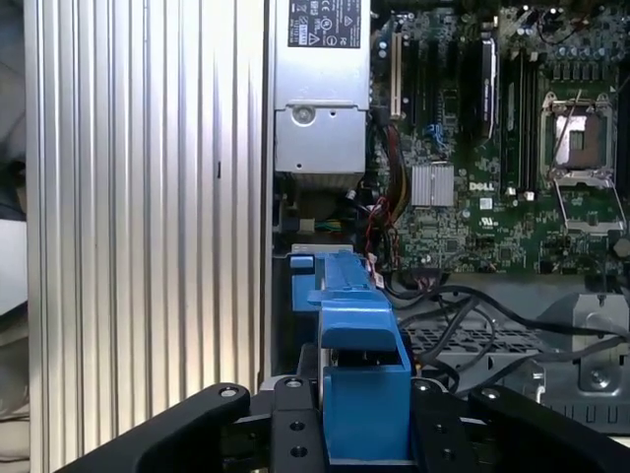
<question>Taking depth into account, what's the distance between the surface at [597, 50] and the surface at [377, 159]? Measure in m. Reply in plain English.</question>
<answer>The distance separating the surface at [597, 50] and the surface at [377, 159] is roughly 0.265 meters.</answer>
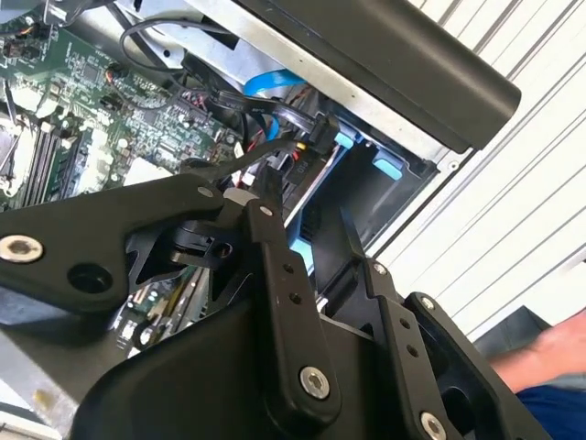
<question>Taking depth into account, what's the distance between the surface at [511, 307] and the surface at [367, 92]? Measure in m. Reply in plain English.</question>
<answer>The distance separating the surface at [511, 307] and the surface at [367, 92] is roughly 0.402 meters.</answer>
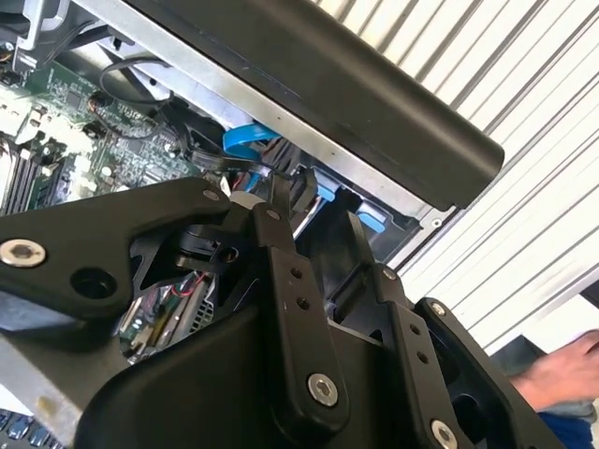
<question>Taking depth into account, what's the distance between the surface at [478, 276] and the surface at [580, 75]? Measure in m. Reply in plain English.</question>
<answer>The distance separating the surface at [478, 276] and the surface at [580, 75] is roughly 0.207 meters.</answer>
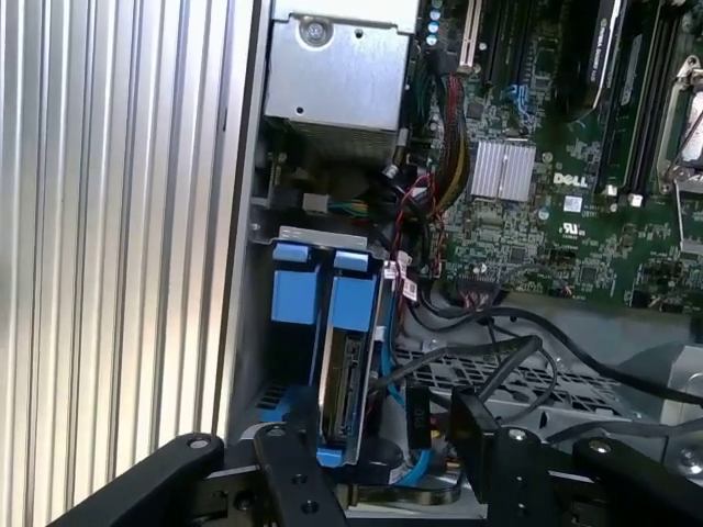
<question>Taking depth into account, what's the distance between the surface at [257, 105] and the surface at [486, 212]? Measure in m. Reply in plain English.</question>
<answer>The distance separating the surface at [257, 105] and the surface at [486, 212] is roughly 0.210 meters.</answer>
